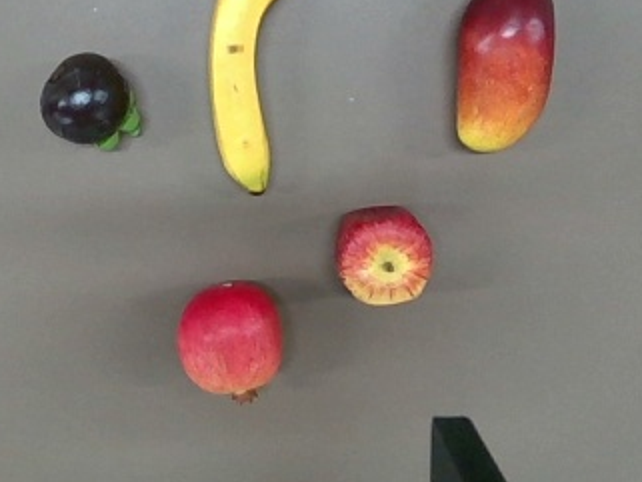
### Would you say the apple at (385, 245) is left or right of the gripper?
Right.

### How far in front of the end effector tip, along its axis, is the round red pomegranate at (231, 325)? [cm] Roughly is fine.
Roughly 36 cm.

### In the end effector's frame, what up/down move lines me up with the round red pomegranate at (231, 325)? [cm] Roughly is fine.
Down by 9 cm.

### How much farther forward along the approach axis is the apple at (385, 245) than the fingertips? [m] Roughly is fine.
Roughly 0.36 m.

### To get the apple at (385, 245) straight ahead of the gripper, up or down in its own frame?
Down.

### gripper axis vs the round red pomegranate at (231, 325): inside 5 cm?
No.

